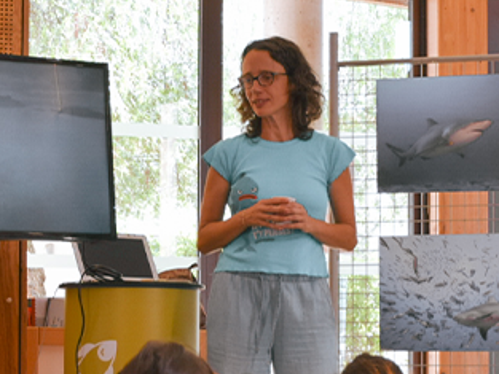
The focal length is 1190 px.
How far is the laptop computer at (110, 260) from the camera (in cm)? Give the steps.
Edges: (75, 256), (153, 256)
Physical span ≈ 28.5 cm
Apparent span = 153 − 75 = 78 px
Depth = focal length × physical span ÷ apparent span = 1190 × 28.5 ÷ 78 = 434.8 cm
